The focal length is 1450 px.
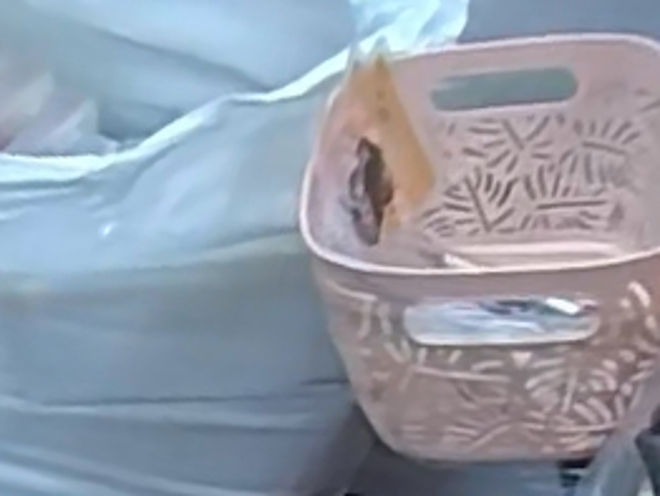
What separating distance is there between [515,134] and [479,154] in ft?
0.07

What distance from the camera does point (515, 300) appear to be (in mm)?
564

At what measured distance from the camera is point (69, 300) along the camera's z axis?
0.90m

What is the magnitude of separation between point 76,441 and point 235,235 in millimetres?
244

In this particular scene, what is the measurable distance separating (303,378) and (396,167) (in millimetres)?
253

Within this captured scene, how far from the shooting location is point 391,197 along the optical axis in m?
0.74

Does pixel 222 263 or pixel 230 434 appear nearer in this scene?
pixel 222 263

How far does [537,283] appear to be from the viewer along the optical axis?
56.1 cm

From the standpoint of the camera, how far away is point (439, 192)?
2.583ft

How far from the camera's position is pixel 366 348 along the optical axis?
0.59 meters

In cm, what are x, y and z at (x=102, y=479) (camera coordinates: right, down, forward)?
(-16.4, 16.7, 102.7)

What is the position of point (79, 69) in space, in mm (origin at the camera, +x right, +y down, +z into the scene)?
(-181, -130, 1042)

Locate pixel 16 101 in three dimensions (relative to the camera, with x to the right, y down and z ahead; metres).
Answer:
(-0.212, -0.100, 0.969)

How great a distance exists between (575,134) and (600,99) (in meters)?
0.02

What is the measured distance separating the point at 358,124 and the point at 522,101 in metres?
0.10

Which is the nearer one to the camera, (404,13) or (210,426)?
(404,13)

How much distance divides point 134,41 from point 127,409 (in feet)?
0.86

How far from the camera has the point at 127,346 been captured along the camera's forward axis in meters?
0.93

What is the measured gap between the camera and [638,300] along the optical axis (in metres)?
0.56

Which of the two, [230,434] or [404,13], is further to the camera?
[230,434]

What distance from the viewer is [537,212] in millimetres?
780
